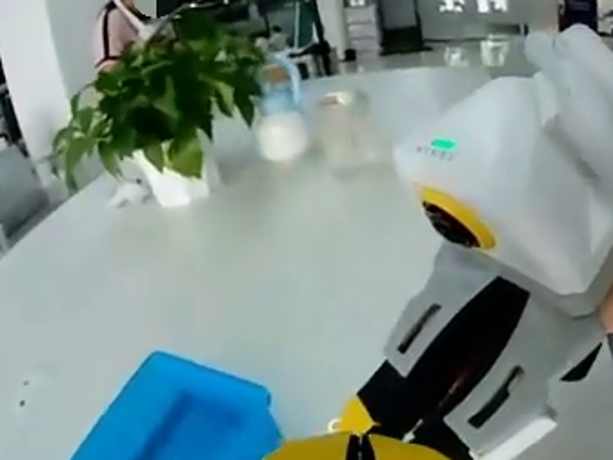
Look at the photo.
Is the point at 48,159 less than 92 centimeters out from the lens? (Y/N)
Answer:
N
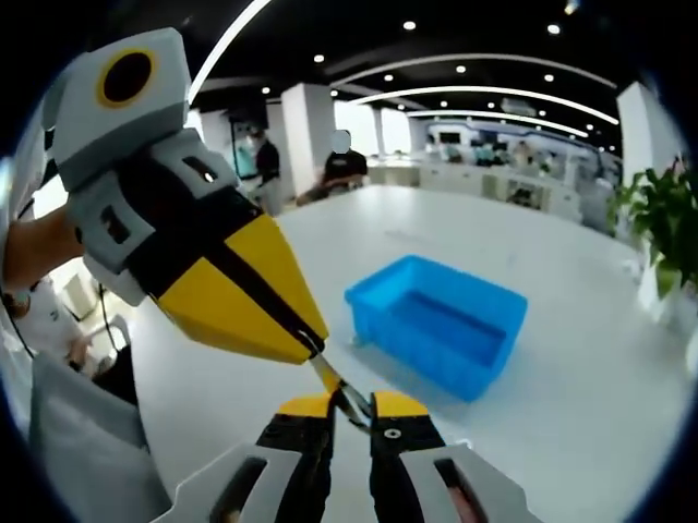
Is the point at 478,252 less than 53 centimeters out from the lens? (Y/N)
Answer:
Y
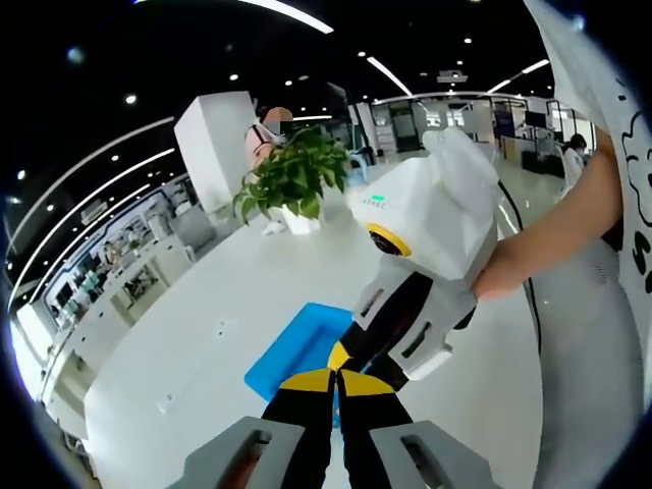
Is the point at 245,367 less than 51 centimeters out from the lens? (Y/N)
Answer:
Y
